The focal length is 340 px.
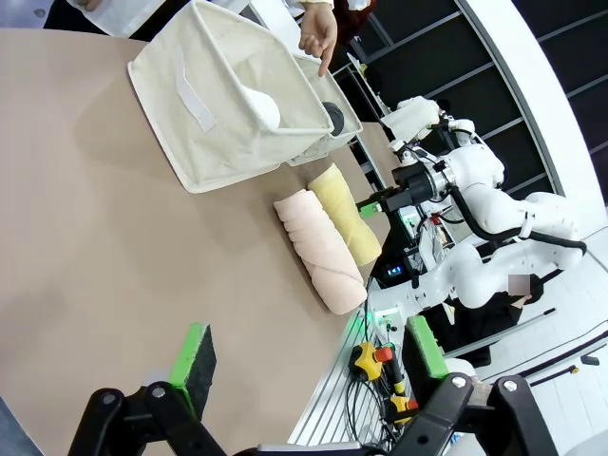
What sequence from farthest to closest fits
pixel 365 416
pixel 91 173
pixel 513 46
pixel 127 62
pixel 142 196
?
pixel 513 46, pixel 365 416, pixel 127 62, pixel 142 196, pixel 91 173

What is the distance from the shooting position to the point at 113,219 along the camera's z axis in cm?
30.2

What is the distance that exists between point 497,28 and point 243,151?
4.396 meters

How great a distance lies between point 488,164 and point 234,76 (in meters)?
0.602

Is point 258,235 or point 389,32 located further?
point 389,32

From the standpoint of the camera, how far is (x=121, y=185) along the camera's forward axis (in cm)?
32.5

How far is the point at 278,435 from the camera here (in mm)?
355

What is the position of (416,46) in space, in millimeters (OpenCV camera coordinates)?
(1431, -2372, 3770)

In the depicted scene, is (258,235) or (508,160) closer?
(258,235)

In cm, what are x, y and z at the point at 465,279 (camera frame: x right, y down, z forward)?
(47.5, 13.7, 93.6)

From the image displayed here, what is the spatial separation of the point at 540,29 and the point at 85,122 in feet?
15.460

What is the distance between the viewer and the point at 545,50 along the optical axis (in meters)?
3.029

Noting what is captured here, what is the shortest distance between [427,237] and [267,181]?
2081mm

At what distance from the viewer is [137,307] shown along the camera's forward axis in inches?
11.33

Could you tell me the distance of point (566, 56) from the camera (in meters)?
2.931

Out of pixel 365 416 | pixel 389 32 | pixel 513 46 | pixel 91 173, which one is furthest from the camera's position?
pixel 389 32

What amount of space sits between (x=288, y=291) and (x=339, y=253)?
0.108 meters

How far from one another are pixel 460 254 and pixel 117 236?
95.9 centimetres

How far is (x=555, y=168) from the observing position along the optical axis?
3521 mm

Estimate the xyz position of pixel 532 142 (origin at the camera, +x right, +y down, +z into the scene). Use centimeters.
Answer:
(295.9, -118.1, 367.2)

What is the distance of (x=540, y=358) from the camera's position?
62.8 centimetres

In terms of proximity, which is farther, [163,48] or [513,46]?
[513,46]

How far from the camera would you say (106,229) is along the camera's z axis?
291 mm
